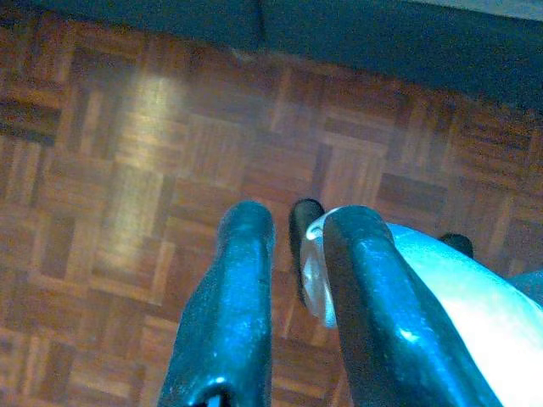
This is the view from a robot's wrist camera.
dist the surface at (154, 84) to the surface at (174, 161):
149 mm.
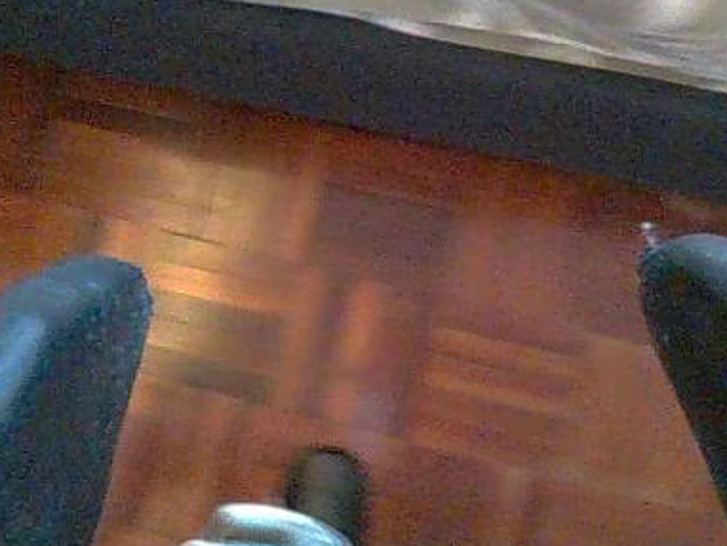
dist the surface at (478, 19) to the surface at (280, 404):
393 mm.
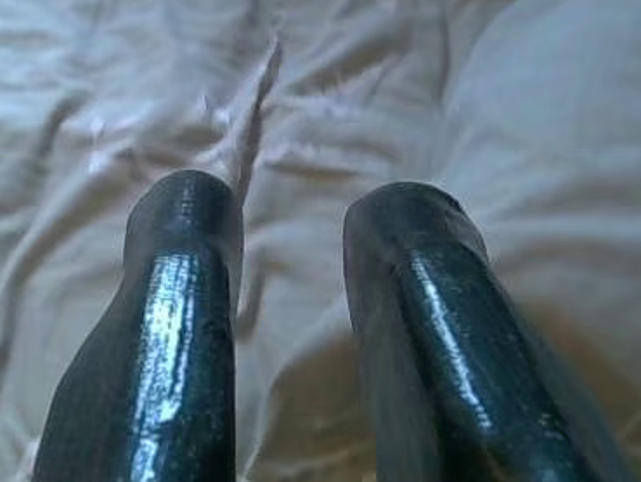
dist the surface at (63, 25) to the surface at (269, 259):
271 mm.
